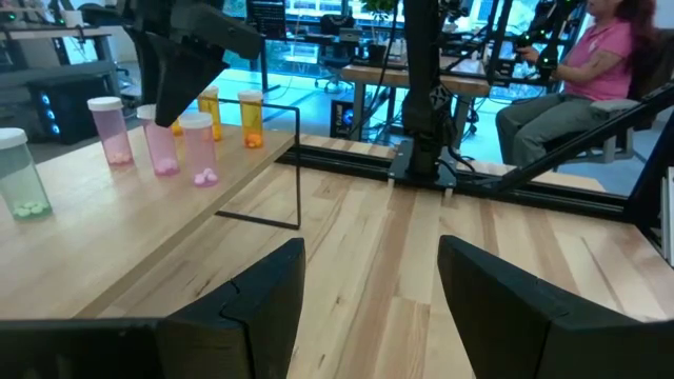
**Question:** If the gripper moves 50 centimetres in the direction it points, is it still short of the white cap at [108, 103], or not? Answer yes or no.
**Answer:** no

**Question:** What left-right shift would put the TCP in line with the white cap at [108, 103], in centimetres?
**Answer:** 22.2 centimetres left

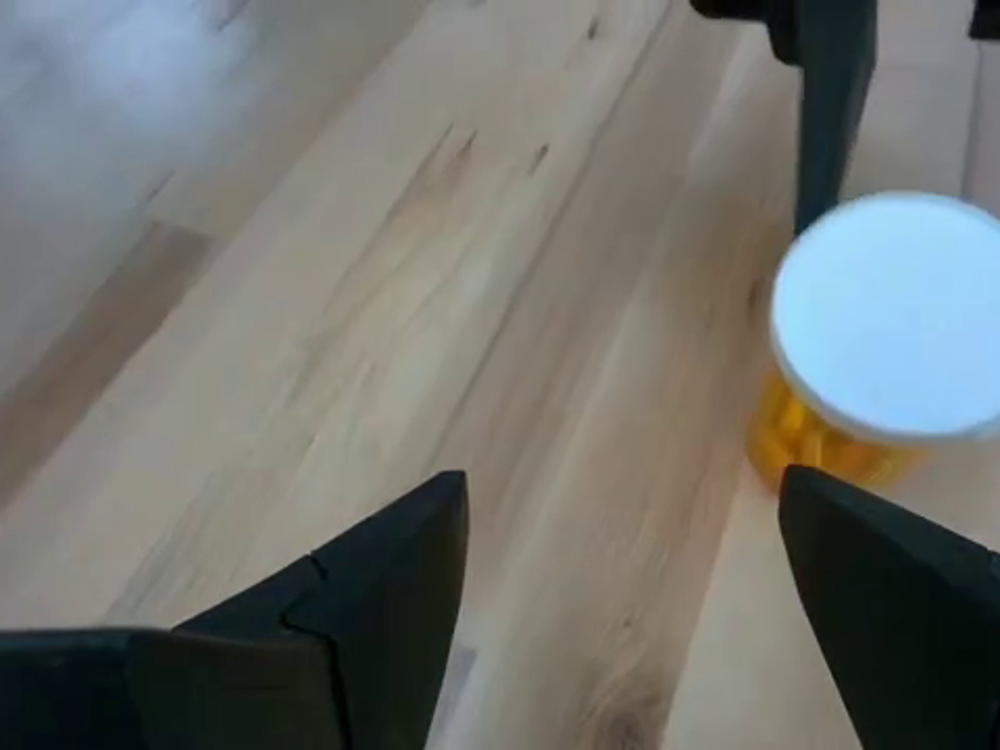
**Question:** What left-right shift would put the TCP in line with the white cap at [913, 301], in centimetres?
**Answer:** 5.2 centimetres right

